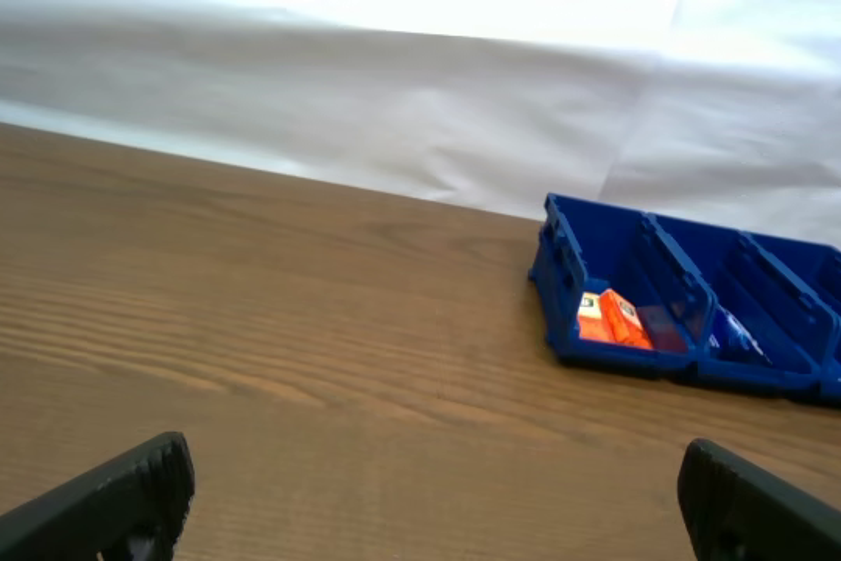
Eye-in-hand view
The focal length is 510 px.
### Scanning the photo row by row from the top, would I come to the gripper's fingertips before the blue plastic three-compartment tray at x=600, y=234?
No.

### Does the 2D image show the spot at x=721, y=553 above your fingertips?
No.

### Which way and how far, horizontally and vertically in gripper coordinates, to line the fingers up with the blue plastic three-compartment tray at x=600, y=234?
Right: 14.6 cm / down: 10.6 cm.

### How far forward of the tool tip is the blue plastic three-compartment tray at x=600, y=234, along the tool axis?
~40.2 cm.

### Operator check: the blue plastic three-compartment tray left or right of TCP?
Right.

